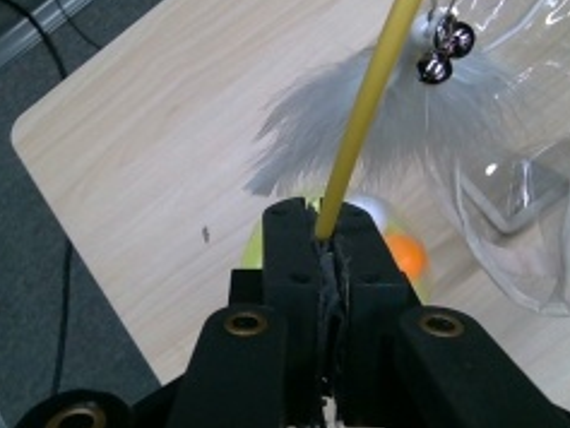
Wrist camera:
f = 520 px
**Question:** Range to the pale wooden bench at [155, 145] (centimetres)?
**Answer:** 50.0 centimetres or so.

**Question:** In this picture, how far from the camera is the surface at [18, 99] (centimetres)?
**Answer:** 126.6 centimetres or so.

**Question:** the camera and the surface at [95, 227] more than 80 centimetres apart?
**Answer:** no

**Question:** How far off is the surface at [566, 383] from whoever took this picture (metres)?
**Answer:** I'd estimate 0.420 metres.

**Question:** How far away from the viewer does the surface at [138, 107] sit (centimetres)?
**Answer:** Looks like 50.8 centimetres.

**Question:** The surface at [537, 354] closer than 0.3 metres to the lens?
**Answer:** no

